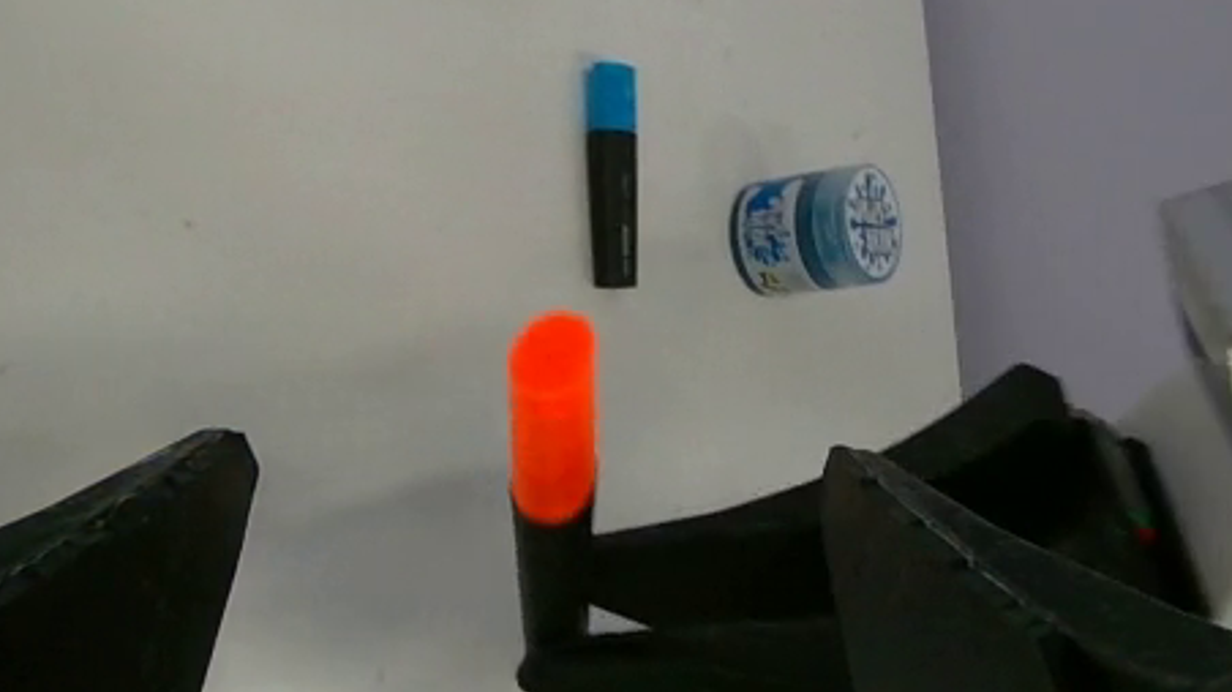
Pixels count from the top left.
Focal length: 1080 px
Q1. 3.4 cm wide hole, the orange cap pass or not
(Y/N)
A1. Y

Q2. Between the orange cap and the black marker seen at (611, 88), which is further from where the shot was taken?
A2. black marker

Q3. Roughly how long would you say the orange cap is (cm)?
A3. 4.0

